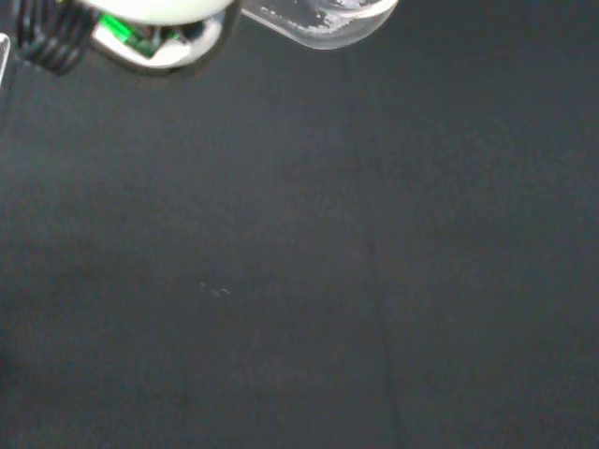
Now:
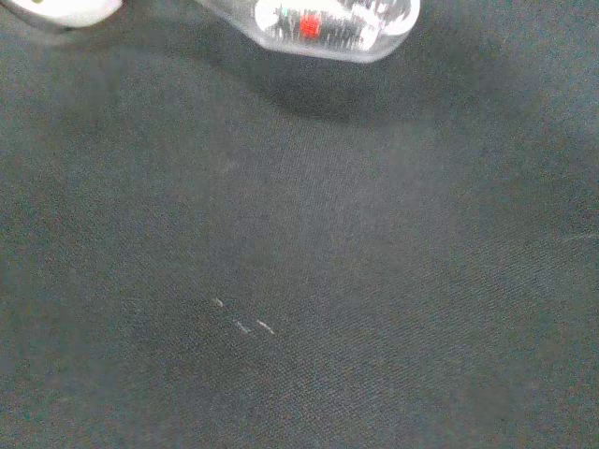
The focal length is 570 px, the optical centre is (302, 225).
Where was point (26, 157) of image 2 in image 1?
[91, 235]
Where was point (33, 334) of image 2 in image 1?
[119, 314]
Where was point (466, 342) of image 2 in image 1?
[319, 282]
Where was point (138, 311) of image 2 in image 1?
[166, 296]
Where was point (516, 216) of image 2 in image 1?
[331, 222]
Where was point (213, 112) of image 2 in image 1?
[178, 197]
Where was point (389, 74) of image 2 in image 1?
[260, 165]
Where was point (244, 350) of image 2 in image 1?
[219, 303]
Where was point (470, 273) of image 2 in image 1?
[315, 252]
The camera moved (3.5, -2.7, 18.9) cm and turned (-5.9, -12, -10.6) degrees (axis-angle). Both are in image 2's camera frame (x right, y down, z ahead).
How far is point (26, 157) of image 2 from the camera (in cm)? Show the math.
Match in image 1: (91, 235)
Lens distortion: small
Corrected for the turn = (91, 235) rotated by (5.9, 12, 10.6) degrees = (224, 151)
Disparity in x = 224 - 26 = 198 px
Pixels from centre = 224 - 302 = -78 px
Depth = (focal length × move right - pixels from centre × move ahead) / disparity = (570 × 3.5 - (-78) × 18.9) / 198 = (1995 - (-1474.2)) / 198 = 3469.2 / 198 = 17.5 cm
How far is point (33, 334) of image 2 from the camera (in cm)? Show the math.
Match in image 1: (119, 314)
Lens distortion: small
Corrected for the turn = (119, 314) rotated by (5.9, 12, 10.6) degrees = (237, 230)
Disparity in x = 237 - 33 = 204 px
Pixels from centre = 237 - 302 = -65 px
Depth = (focal length × move right - pixels from centre × move ahead) / disparity = (570 × 3.5 - (-65) × 18.9) / 204 = (1995 - (-1228.5)) / 204 = 3223.5 / 204 = 15.8 cm
